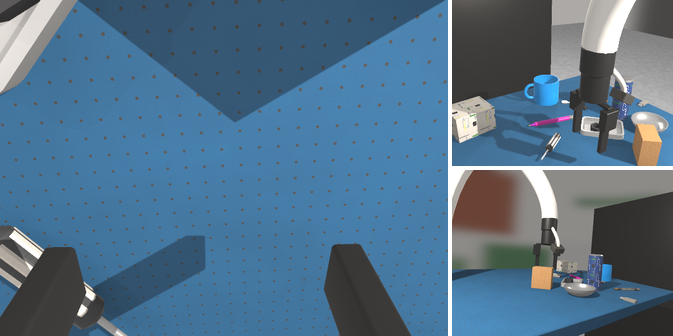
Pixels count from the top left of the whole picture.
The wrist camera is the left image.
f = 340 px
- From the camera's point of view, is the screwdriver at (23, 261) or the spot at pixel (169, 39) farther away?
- That would be the screwdriver at (23, 261).
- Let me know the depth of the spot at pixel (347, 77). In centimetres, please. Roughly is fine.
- It's about 13 centimetres away.
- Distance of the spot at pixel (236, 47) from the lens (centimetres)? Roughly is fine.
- I'd estimate 13 centimetres.
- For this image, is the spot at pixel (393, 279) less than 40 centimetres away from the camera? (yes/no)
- yes
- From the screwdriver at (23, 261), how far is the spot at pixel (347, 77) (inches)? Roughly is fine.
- I get 6 inches.
